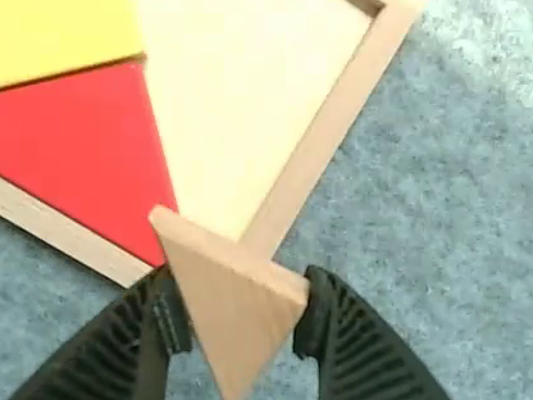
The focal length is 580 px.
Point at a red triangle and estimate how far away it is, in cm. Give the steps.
Pixel: (72, 139)
Edges: (31, 194), (107, 66)
Apparent size = sqrt((107 - 31)^2 + (194 - 66)^2) = 149 px
Physical size ≈ 4.3 cm
Depth = focal length * physical size / apparent size = 580 * 4.3 / 149 = 16.7 cm
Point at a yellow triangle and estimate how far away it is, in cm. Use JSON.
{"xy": [46, 10], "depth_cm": 16.3}
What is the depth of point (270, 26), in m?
0.175
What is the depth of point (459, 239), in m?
0.187
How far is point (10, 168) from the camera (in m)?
0.167
